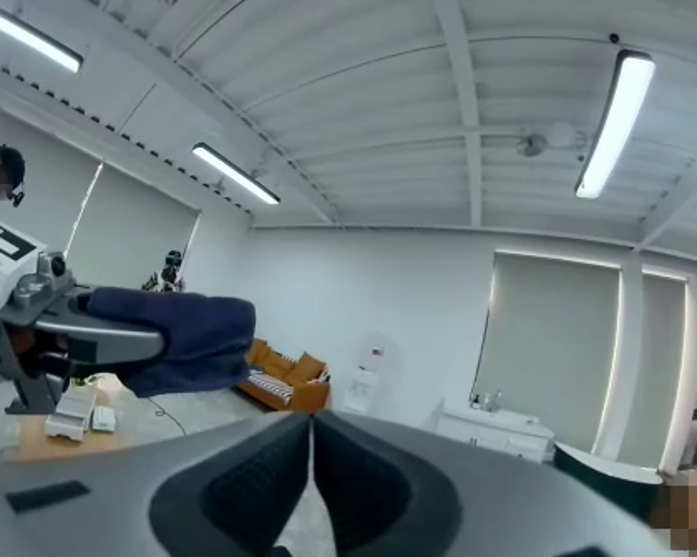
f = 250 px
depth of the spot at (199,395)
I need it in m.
It's 2.49 m away.
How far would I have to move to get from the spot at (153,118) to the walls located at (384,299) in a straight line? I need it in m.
It's about 3.42 m.
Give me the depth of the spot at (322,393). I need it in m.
Estimated at 2.93 m.
